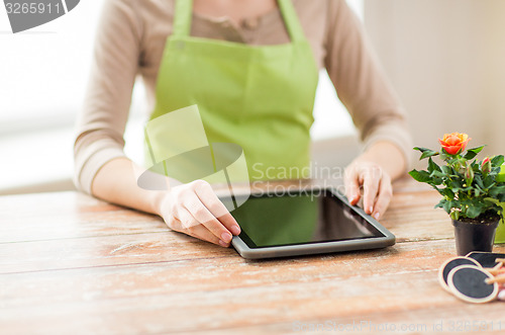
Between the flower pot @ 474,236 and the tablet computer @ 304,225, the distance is 8.9in.
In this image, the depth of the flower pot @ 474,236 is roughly 37.5in.
